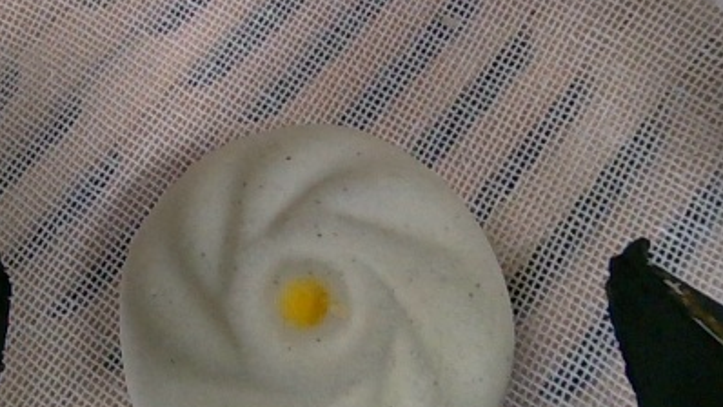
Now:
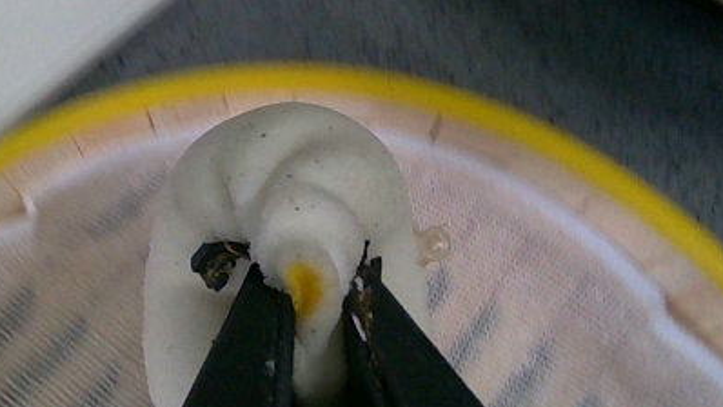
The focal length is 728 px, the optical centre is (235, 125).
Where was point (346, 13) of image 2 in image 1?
out of view
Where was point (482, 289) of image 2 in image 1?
[578, 57]
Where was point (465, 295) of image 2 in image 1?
[556, 64]
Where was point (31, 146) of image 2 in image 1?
out of view
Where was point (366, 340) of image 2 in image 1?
on the gripper
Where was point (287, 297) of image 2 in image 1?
on the gripper
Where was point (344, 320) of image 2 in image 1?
on the gripper
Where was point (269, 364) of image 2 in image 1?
on the gripper
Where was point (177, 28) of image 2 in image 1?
out of view
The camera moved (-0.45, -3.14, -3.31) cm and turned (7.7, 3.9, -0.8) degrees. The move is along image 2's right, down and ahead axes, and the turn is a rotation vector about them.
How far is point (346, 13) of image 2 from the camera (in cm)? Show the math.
Match in image 1: out of view, so can't triangulate
Estimated depth ≈ 23.7 cm
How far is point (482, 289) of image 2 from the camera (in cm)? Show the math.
Match in image 1: (578, 57)
Lens distortion: small
With the camera's turn undone = (578, 57) rotated by (-7.7, -3.9, 0.8) degrees = (518, 160)
Disparity in y = 160 - 289 = -129 px
Pixels from centre = 160 - 125 = 35 px
Depth = (focal length × move down - pixels from centre × move ahead) / disparity = (728 × (-3.14) - 35 × (-3.31)) / (-129) = (-2285.92 - (-115.85)) / (-129) = -2170.07 / (-129) = 16.8 cm
